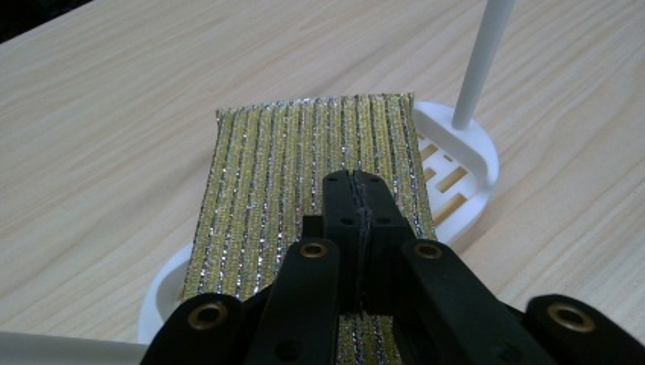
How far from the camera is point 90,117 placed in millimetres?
222

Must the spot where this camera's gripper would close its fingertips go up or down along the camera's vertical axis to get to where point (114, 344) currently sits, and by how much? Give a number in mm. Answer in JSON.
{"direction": "down", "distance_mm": 40}

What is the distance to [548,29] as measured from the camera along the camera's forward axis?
20.7cm

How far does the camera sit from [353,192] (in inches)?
4.18

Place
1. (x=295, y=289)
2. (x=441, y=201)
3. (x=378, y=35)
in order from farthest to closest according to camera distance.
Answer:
(x=378, y=35) > (x=441, y=201) > (x=295, y=289)

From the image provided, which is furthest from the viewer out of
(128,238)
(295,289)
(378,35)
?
(378,35)

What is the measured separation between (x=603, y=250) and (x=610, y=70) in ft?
0.364

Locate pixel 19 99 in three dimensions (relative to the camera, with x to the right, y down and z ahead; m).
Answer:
(-0.223, -0.061, 0.241)

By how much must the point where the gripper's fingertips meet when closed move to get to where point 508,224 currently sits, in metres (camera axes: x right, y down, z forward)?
(0.076, 0.012, 0.038)

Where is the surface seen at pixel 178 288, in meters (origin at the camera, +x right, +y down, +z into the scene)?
(-0.063, 0.046, 0.144)

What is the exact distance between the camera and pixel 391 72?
0.677ft

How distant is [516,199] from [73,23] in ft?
1.180

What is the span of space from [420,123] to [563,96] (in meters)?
0.089

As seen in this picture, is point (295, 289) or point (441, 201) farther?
point (441, 201)

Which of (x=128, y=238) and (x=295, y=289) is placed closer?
(x=295, y=289)

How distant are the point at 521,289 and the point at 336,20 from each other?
0.204 m

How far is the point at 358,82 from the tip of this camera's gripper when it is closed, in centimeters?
11.7

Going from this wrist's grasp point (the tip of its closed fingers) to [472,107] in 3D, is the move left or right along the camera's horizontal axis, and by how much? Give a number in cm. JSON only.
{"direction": "right", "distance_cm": 5.3}

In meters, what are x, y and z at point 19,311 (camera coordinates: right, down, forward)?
(-0.150, 0.064, 0.163)

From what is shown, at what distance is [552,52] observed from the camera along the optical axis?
19.7cm

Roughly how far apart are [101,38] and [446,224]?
29.6cm

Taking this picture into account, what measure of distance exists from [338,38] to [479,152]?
0.134 m

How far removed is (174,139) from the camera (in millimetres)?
204

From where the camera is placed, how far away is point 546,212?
5.99 inches

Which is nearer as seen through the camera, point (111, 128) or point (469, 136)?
point (469, 136)

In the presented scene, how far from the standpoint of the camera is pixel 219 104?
0.213 metres

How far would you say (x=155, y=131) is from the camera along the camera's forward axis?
20.9cm
